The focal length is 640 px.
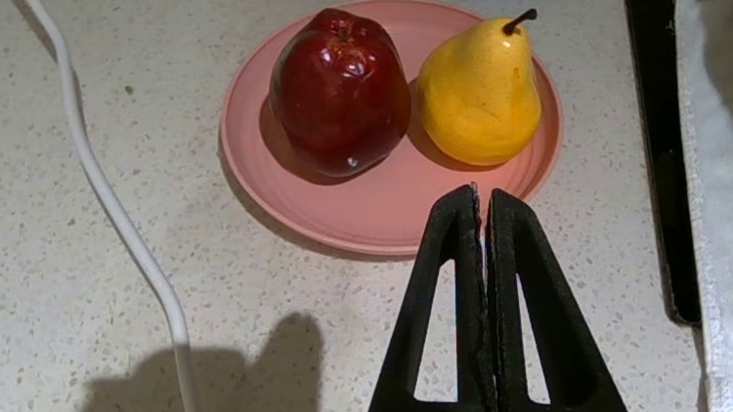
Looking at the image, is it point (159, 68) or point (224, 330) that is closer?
point (224, 330)

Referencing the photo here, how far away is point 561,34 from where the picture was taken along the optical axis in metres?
0.458

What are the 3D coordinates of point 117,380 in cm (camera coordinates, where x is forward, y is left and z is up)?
(31.5, 12.1, -8.5)

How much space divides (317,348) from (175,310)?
0.076 meters

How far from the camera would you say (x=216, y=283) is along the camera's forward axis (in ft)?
1.130

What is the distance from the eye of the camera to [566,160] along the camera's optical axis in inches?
15.33

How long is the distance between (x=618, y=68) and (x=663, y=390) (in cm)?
23.1

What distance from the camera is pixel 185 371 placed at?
0.315 meters

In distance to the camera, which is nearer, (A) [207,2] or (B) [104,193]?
(B) [104,193]

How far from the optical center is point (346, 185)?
1.224 ft

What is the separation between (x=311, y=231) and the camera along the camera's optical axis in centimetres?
34.1

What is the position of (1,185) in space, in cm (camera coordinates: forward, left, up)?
(38.5, 21.0, 1.2)

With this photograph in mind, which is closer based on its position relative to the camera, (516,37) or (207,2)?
(516,37)

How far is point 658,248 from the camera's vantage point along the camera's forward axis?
0.353 metres

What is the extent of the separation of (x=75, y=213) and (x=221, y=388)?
0.459ft

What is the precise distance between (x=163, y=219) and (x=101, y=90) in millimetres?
115

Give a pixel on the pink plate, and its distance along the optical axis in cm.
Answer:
(383,207), 36.4 cm

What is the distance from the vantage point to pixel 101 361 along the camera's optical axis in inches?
12.64
